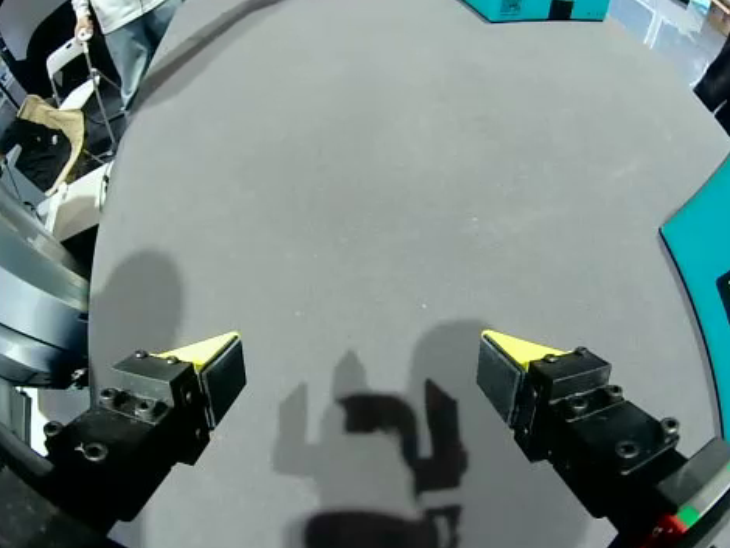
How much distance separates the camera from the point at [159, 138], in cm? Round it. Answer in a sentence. The point at [159, 138] appears at a camera distance of 36 centimeters.
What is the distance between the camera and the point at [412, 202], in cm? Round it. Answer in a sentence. The point at [412, 202] sits 28 centimeters from the camera.
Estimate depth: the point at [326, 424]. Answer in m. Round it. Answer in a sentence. Seen from the camera, the point at [326, 424] lies at a depth of 0.23 meters.
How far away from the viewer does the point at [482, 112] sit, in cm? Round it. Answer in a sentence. The point at [482, 112] sits 31 centimeters from the camera.
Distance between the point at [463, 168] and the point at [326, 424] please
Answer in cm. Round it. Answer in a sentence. In the real scene, the point at [463, 168] and the point at [326, 424] are separated by 25 centimeters, point to point.
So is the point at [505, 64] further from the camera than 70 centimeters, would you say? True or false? false
